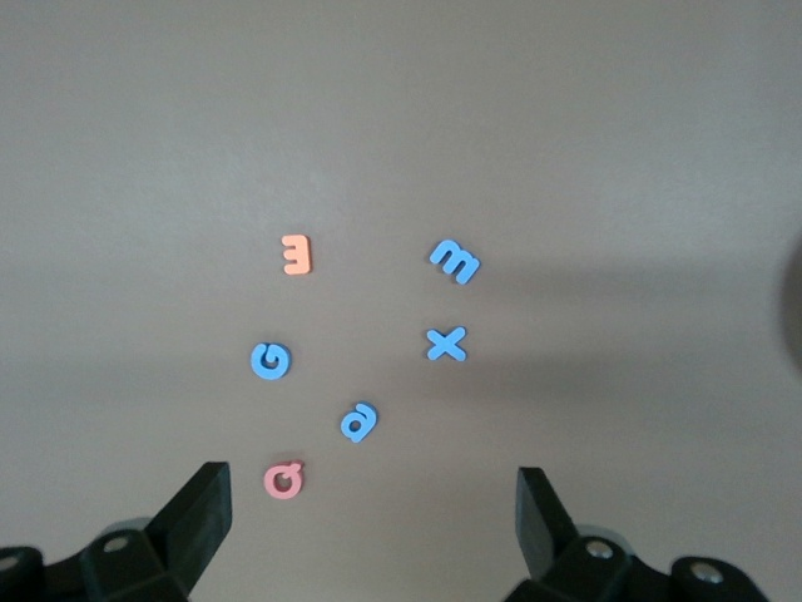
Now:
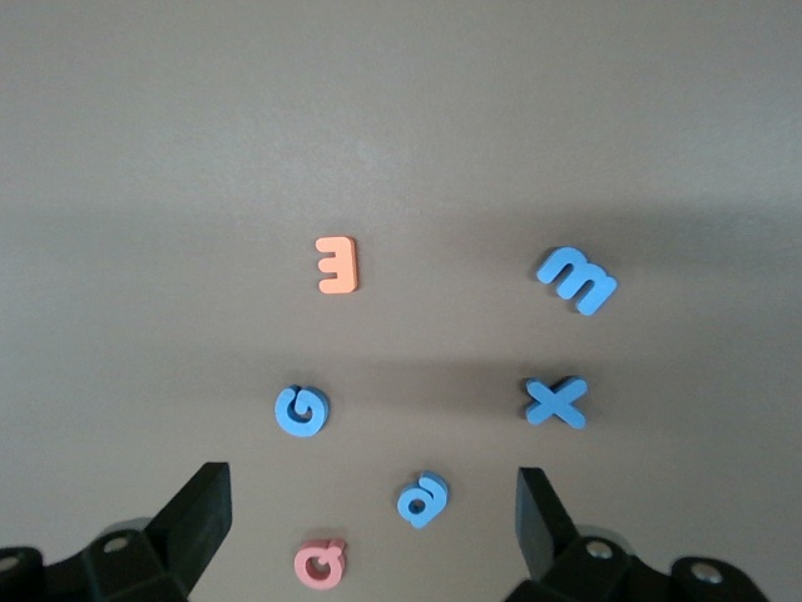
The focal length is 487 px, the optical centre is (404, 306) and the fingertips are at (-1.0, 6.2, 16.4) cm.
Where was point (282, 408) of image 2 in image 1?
[256, 358]
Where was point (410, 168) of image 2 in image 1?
[346, 189]
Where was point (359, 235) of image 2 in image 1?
[311, 234]
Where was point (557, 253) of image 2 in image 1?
[441, 244]
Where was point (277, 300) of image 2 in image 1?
[253, 280]
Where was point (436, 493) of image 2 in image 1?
[368, 415]
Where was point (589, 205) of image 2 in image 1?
[460, 213]
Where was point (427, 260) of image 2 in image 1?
[358, 250]
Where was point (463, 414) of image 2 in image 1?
[385, 356]
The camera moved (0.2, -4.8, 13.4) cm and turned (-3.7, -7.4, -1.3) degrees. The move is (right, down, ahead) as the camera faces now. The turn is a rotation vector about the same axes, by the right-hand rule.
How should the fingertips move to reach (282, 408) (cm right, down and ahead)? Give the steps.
In image 1: (256, 358)
Lens distortion: small
Without the rotation = (256, 358) rotated by (3.7, 7.4, 1.3) degrees = (322, 323)
Shift in y = 323 − 408 = -85 px
Pixels from centre = 323 − 306 = 17 px
Depth = (focal length × move down − pixels from centre × move ahead) ÷ shift = (487 × (-4.8) − 17 × 13.4) ÷ (-85) = (-2337.6 − 227.8) ÷ (-85) = -2565.4 ÷ (-85) = 30.2 cm
Right of the camera = (x − centre x) × depth ÷ focal length = (282 − 404) × 30.2 ÷ 487 = -7.6 cm
Down from the camera = (y − centre y) × depth ÷ focal length = (408 − 306) × 30.2 ÷ 487 = 6.3 cm
From the fingertips = (right, down, depth) − fingertips = (-7.6, 6.3, 30.2) − (-1.0, 6.2, 16.4) = (-6.6, 0.1, 13.8) cm
Between the fingers? no
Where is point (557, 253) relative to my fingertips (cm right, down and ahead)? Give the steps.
In image 1: (441, 244)
Lens distortion: small
Without the rotation = (441, 244) rotated by (3.7, 7.4, 1.3) degrees = (508, 212)
Shift in x = 508 − 557 = -49 px
Pixels from centre = 508 − 404 = 104 px
Depth = (focal length × move right − pixels from centre × move ahead) ÷ shift = (487 × 0.2 − 104 × 13.4) ÷ (-49) = (97.4 − 1393.6) ÷ (-49) = -1296.2 ÷ (-49) = 26.5 cm
Right of the camera = (x − centre x) × depth ÷ focal length = (557 − 404) × 26.5 ÷ 487 = 8.3 cm
Down from the camera = (y − centre y) × depth ÷ focal length = (253 − 306) × 26.5 ÷ 487 = -2.9 cm
From the fingertips = (right, down, depth) − fingertips = (8.3, -2.9, 26.5) − (-1.0, 6.2, 16.4) = (9.3, -9.1, 10.1) cm
Between the fingers? no
